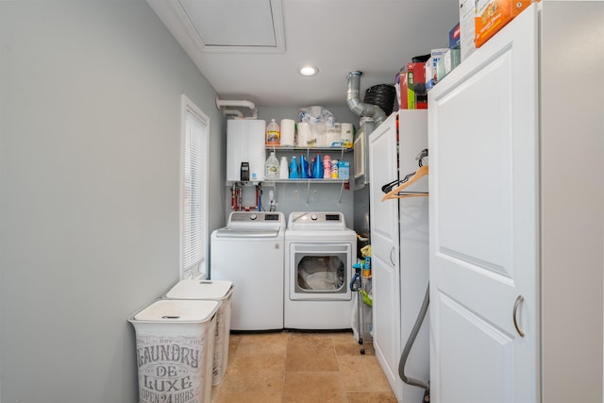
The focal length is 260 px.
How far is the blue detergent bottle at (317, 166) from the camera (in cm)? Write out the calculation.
Edges: (317, 154), (317, 178)
Physical size: about 28.2 cm
Size in pixels = 178 - 154 = 24 px
Depth = focal length * physical size / size in pixels = 260 * 28.2 / 24 = 305.5 cm
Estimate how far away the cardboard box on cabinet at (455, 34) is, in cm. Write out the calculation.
Edges: (456, 24), (455, 48)
Physical size: about 11.6 cm
Size in pixels = sqrt((456 - 455)^2 + (48 - 24)^2) = 24 px
Depth = focal length * physical size / size in pixels = 260 * 11.6 / 24 = 125.7 cm
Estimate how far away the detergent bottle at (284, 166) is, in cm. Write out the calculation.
Edges: (284, 156), (283, 179)
Physical size: about 26.6 cm
Size in pixels = sqrt((284 - 283)^2 + (179 - 156)^2) = 23 px
Depth = focal length * physical size / size in pixels = 260 * 26.6 / 23 = 300.7 cm
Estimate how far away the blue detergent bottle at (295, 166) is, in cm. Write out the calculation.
Edges: (294, 156), (294, 179)
Physical size: about 26.5 cm
Size in pixels = 179 - 156 = 23 px
Depth = focal length * physical size / size in pixels = 260 * 26.5 / 23 = 299.6 cm
